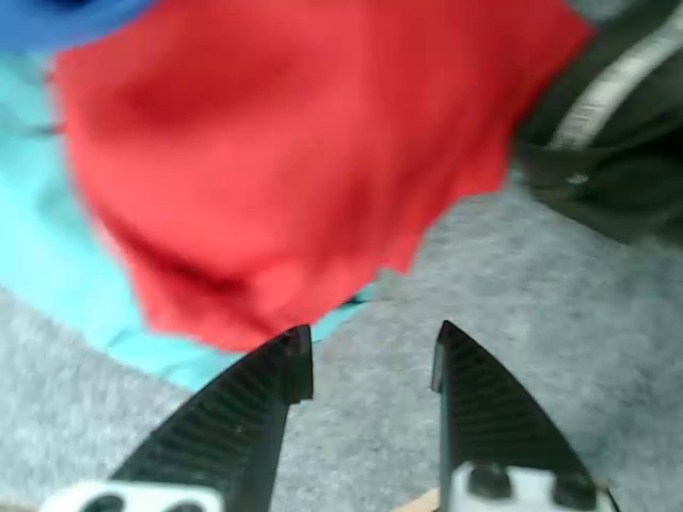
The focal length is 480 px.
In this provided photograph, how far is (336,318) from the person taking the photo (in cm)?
20.1

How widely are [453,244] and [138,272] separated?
0.128 metres

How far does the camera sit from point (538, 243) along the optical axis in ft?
0.675

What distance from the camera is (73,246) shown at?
16.4 centimetres

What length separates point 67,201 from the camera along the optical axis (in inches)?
6.22

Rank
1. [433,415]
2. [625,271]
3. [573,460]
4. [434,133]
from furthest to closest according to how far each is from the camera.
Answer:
[433,415] > [625,271] > [434,133] > [573,460]

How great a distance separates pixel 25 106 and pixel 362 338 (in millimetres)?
155

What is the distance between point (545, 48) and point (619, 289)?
0.108 metres

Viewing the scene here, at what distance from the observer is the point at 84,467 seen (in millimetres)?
251

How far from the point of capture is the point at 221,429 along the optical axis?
0.300ft

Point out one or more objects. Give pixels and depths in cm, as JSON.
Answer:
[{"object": "red shirt", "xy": [287, 159], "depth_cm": 12.7}, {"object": "turquoise shirt", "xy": [63, 277], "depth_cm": 17.1}]

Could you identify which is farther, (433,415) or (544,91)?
(433,415)

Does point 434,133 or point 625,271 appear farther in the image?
point 625,271

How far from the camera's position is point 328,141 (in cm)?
12.7

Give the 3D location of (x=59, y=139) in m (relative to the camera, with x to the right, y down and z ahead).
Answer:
(-0.087, -0.037, 0.150)

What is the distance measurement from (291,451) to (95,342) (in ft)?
0.367

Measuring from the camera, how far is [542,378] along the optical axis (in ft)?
0.742

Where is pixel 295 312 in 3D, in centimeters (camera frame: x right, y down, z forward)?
(-1.4, 1.7, 14.8)
